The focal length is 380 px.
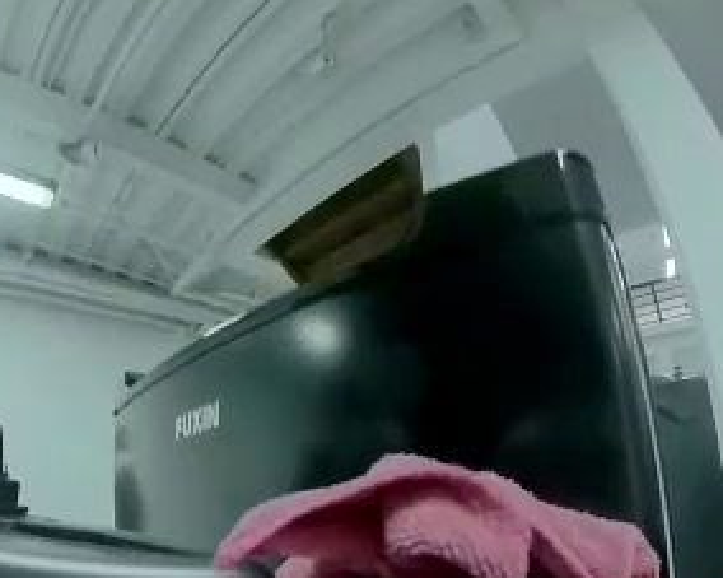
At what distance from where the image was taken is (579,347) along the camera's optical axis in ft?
0.342

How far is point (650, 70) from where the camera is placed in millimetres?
967

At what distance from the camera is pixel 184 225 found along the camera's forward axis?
2.837 metres

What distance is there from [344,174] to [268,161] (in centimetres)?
55.0

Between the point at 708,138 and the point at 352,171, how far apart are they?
1652mm

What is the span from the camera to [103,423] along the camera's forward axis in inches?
108.94

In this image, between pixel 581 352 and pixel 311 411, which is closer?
pixel 581 352

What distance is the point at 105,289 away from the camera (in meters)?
2.831

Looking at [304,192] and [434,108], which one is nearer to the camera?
[434,108]

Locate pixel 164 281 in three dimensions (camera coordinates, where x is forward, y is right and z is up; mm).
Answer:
(3329, -1686, 120)

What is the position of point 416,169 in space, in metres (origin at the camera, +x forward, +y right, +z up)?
(2.228, 0.292, 0.687)

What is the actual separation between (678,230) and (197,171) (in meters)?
2.336

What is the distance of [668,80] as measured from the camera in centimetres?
91.7

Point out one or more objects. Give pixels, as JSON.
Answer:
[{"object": "cloth", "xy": [456, 530]}]

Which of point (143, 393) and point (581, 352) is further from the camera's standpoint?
point (143, 393)

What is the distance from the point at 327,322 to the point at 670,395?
131.9 centimetres

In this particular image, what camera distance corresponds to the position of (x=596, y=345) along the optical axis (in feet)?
0.334

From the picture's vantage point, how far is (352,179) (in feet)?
7.172
